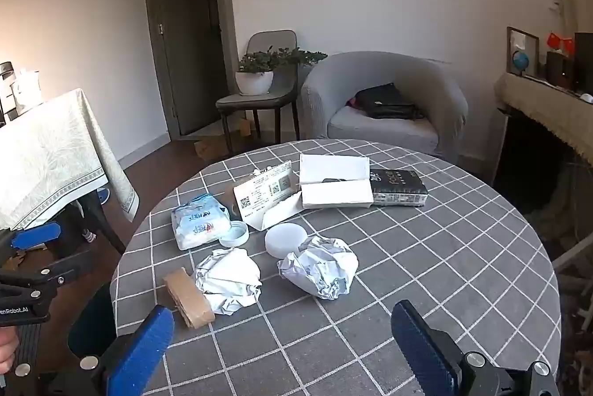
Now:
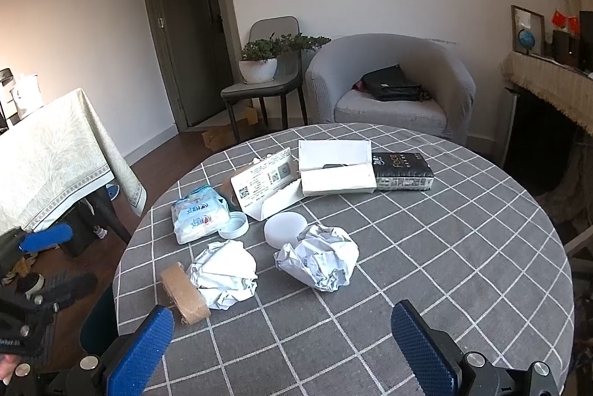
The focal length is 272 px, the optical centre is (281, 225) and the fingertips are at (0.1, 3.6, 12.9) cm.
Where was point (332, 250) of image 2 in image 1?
[334, 259]
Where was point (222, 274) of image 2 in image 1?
[228, 280]
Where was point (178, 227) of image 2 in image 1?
[180, 234]
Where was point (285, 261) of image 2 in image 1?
[289, 269]
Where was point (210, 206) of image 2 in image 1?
[212, 214]
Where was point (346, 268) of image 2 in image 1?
[347, 277]
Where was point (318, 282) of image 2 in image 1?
[321, 290]
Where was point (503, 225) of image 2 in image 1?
[494, 240]
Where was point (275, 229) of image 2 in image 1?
[275, 239]
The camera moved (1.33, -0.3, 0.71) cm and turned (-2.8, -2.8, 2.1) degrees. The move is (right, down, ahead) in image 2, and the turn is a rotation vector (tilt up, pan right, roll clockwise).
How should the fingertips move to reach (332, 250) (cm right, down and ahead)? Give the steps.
Same point in image 1: (334, 259)
Lens distortion: small
Corrected for the turn = (334, 259) rotated by (2.8, 2.8, -2.1) degrees = (349, 244)
Disparity in x = 349 - 332 = 17 px
Pixels from centre = 349 - 281 = 68 px
Depth = (focal length * move right - pixels from centre * move ahead) / disparity = (272 * 1.33 - 68 * 0.71) / 17 = (361.76 - 48.28) / 17 = 313.48 / 17 = 18.4 cm
Right of the camera = (x - centre x) * depth / focal length = (332 - 281) * 18.4 / 272 = 3.4 cm
Down from the camera = (y - centre y) * depth / focal length = (250 - 225) * 18.4 / 272 = 1.7 cm
Offset = (right, down, depth) - fingertips = (3.4, 1.7, 18.4) - (0.1, 3.6, 12.9) = (3.3, -1.9, 5.5) cm
Between the fingers? no
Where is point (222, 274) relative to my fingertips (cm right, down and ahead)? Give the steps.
Same point in image 1: (228, 280)
Lens distortion: small
Corrected for the turn = (228, 280) rotated by (2.8, 2.8, -2.1) degrees = (244, 268)
Disparity in x = 244 - 222 = 22 px
Pixels from centre = 244 - 281 = -37 px
Depth = (focal length * move right - pixels from centre * move ahead) / disparity = (272 * 1.33 - (-37) * 0.71) / 22 = (361.76 - (-26.27)) / 22 = 388.03 / 22 = 17.6 cm
Right of the camera ≈ -3.9 cm
Down from the camera ≈ 3.3 cm
Offset = (right, down, depth) - fingertips = (-3.9, 3.3, 17.6) - (0.1, 3.6, 12.9) = (-4.0, -0.3, 4.7) cm
Between the fingers? no
